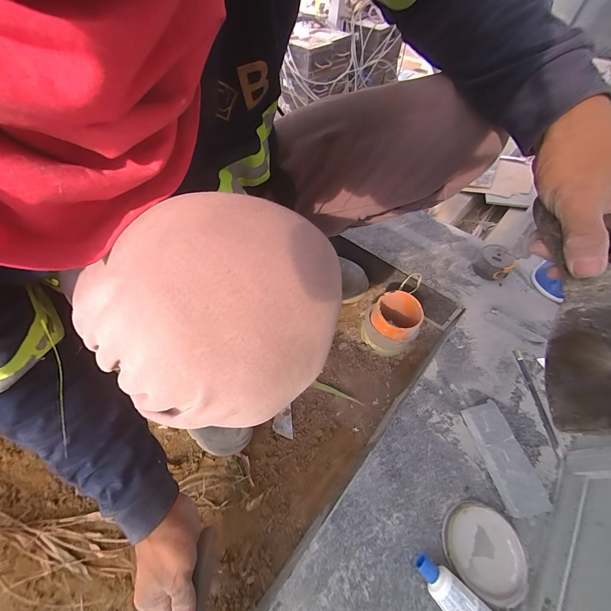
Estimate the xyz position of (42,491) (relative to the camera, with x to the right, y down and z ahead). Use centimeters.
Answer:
(-37.5, 26.5, 39.7)

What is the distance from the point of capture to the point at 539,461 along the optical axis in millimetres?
392

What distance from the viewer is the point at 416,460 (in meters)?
0.385

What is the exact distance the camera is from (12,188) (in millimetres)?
108

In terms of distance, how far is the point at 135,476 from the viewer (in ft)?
0.968

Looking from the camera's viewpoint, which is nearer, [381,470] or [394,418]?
[381,470]

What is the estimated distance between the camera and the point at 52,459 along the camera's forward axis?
26.8 centimetres

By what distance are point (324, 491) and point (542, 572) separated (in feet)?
0.890

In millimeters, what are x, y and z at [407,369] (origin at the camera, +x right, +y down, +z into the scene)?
(206, 131, 573)

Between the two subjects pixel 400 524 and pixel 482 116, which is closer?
pixel 482 116

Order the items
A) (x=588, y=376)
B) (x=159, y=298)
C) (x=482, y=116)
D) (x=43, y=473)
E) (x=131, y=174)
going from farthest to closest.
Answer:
(x=43, y=473) > (x=482, y=116) > (x=588, y=376) > (x=131, y=174) > (x=159, y=298)

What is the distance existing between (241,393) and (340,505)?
0.327 meters

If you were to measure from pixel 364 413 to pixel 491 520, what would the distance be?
0.216m

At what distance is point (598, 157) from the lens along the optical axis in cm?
19.3

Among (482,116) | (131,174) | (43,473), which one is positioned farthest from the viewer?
(43,473)

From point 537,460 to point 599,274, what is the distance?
333mm

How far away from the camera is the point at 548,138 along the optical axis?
0.213m

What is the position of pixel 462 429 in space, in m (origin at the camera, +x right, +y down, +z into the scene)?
(0.228, 0.182, 0.410)

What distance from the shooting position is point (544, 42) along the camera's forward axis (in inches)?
8.20

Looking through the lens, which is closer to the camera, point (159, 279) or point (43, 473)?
point (159, 279)

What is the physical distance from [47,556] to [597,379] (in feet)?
2.141

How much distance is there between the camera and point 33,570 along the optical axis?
374mm

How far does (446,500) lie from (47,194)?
1.578 ft
